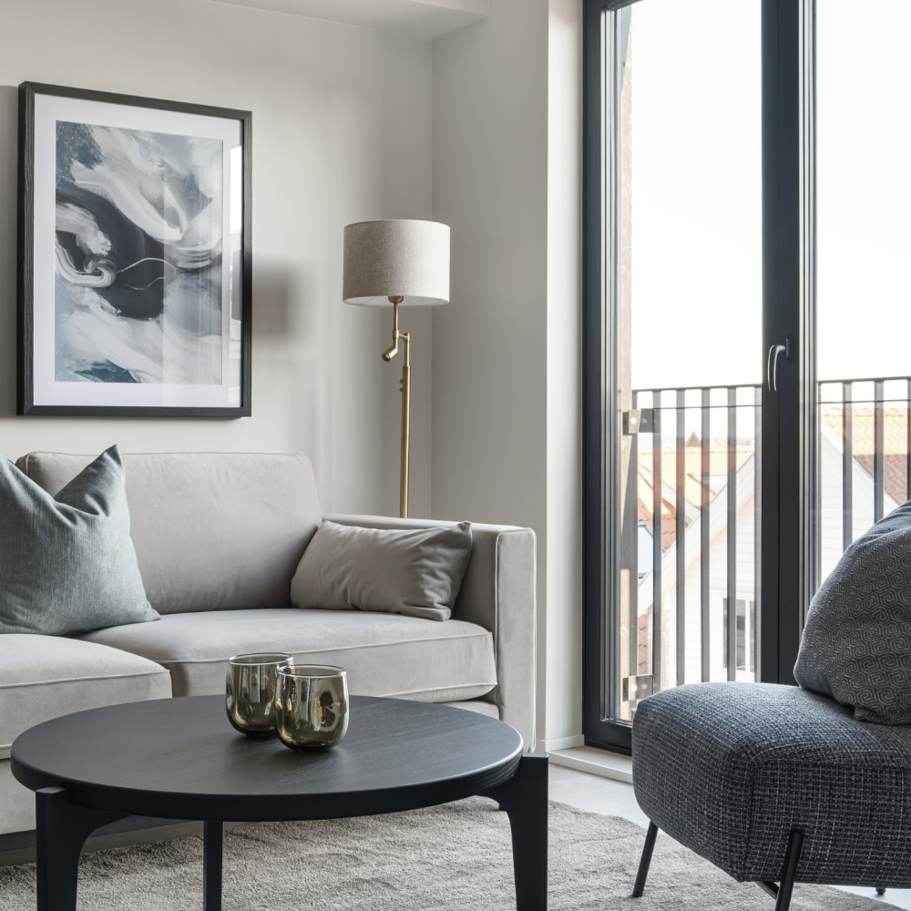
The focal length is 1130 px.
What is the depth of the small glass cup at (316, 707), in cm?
157.6
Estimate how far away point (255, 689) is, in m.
1.65
